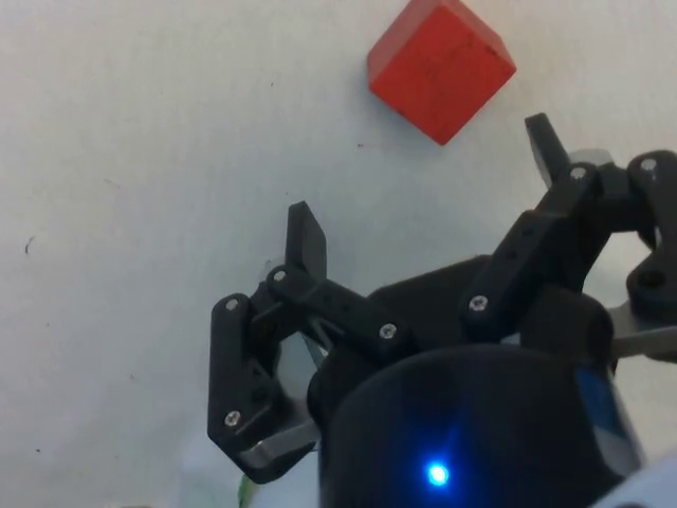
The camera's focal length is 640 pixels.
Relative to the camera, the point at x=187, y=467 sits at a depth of 0.550 m.
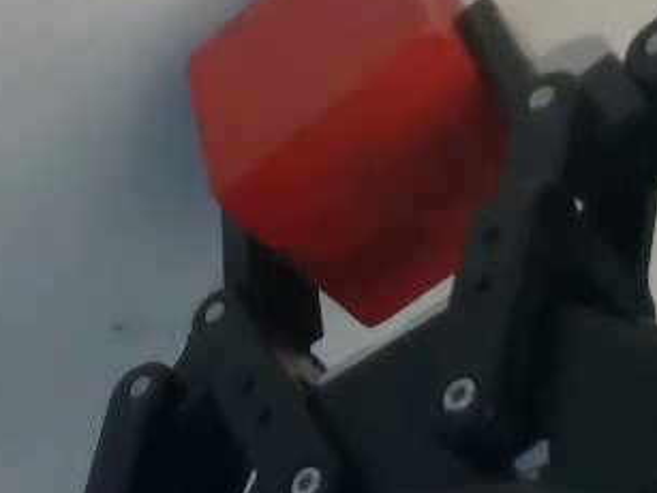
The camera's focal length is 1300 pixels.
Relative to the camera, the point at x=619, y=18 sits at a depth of 0.318 m.
